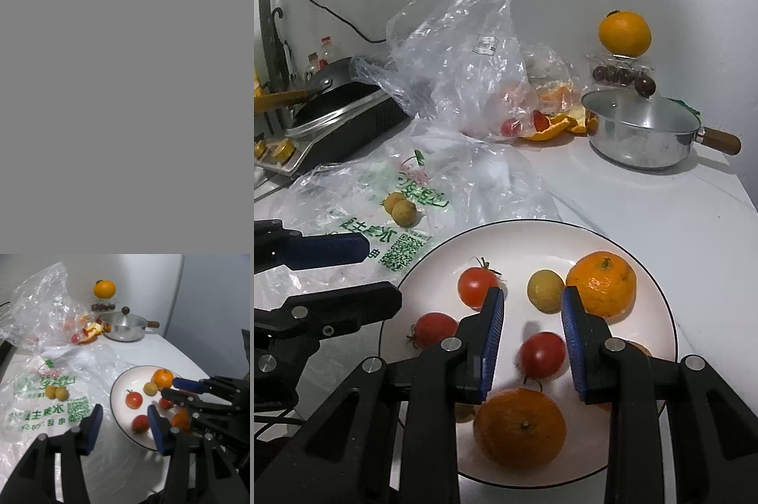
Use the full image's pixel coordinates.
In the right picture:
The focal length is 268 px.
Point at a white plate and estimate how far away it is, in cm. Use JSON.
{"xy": [522, 242], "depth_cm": 20.1}
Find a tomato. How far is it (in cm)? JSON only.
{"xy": [542, 354], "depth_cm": 13.0}
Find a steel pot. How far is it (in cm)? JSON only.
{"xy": [642, 135], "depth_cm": 27.3}
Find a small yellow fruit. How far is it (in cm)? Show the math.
Pixel: (546, 290)
Edge pixels: (541, 311), (548, 269)
Apparent size = √((548 − 541)² + (311 − 269)²) = 43 px
True size ≈ 2.8 cm
Depth = focal length × true size ÷ apparent size = 268 × 2.8 ÷ 43 = 17.5 cm
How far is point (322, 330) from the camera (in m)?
0.075
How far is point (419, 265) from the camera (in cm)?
17.2
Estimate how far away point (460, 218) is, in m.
0.253
